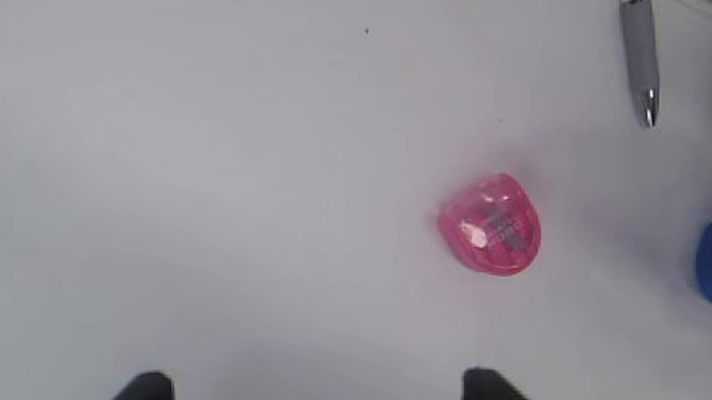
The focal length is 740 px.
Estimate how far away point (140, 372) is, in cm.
30.5
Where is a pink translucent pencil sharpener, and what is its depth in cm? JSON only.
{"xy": [490, 230], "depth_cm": 31.2}
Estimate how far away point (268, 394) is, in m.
0.31
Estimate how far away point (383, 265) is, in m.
0.32
